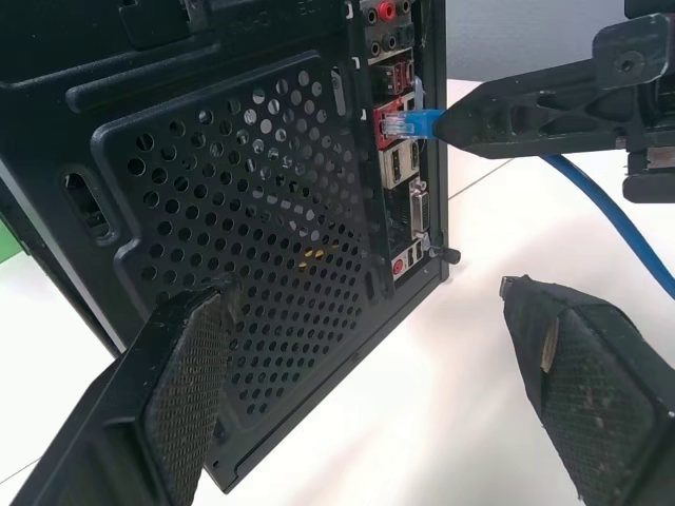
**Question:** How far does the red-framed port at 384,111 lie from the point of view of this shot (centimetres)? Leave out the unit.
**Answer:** 19.1

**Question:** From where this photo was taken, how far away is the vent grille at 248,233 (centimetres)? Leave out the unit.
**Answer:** 15.3

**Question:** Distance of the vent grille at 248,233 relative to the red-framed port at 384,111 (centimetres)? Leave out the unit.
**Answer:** 8.9

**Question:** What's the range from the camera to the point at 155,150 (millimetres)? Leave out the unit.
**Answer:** 120

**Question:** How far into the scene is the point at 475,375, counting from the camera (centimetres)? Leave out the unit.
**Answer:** 22.3

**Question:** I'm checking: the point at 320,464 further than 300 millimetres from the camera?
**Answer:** Nope

